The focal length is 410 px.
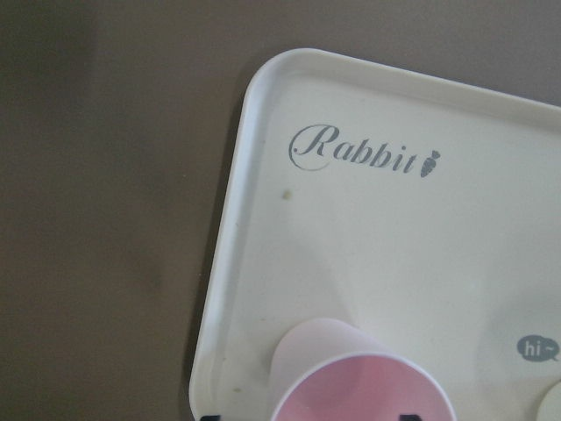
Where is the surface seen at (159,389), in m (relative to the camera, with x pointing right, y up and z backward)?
(-0.067, -0.099, -0.227)

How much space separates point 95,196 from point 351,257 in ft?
0.48

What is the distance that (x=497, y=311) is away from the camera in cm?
24.3

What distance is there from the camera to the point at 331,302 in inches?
9.20

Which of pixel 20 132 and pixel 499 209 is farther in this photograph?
pixel 499 209

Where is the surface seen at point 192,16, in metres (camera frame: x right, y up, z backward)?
(-0.049, 0.108, -0.224)

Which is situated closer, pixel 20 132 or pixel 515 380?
pixel 20 132

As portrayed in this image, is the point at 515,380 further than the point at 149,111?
Yes

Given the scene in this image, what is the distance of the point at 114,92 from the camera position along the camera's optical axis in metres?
0.22

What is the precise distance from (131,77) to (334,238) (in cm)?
14.3

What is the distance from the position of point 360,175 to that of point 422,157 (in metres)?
0.04

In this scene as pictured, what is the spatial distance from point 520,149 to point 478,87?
0.04m

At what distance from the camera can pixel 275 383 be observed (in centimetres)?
20.5

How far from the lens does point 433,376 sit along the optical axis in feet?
0.79

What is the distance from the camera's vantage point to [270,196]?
0.23 metres

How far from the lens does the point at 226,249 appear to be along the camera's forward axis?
0.738 feet

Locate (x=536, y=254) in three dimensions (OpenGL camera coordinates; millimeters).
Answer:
(154, -25, -245)

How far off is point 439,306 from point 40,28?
27.0cm

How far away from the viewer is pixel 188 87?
0.23 m

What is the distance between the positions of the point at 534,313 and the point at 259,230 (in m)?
0.17

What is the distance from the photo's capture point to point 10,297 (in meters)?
0.22
